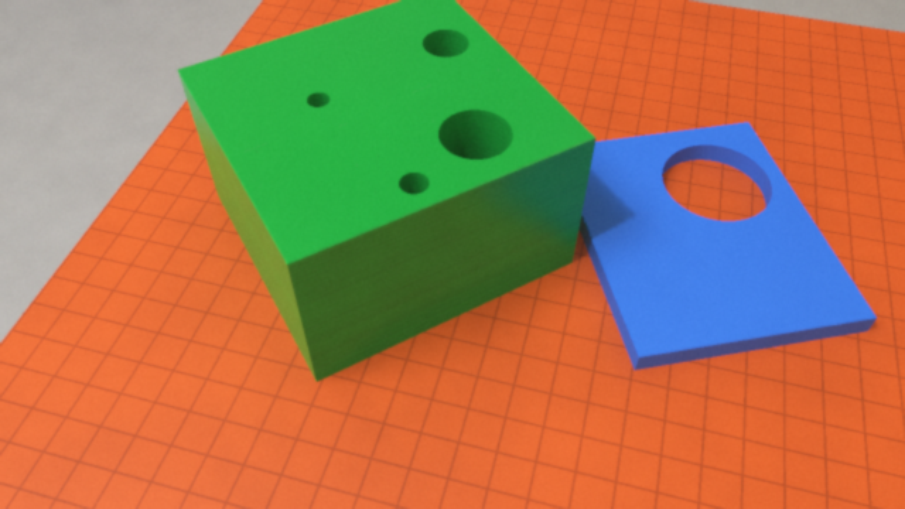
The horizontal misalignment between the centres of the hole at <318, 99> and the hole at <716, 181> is 0.175 meters.
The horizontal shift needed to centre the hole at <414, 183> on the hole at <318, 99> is 0.059 meters.
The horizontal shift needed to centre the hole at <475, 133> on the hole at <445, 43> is 0.057 meters.
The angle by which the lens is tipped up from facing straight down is 40°.
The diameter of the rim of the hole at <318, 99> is 0.009 meters.
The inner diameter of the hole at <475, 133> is 0.028 meters.
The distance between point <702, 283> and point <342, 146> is 0.157 meters.
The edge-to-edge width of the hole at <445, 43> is 0.020 meters.
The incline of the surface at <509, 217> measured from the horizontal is 90°.
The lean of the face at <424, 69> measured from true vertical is 90°.
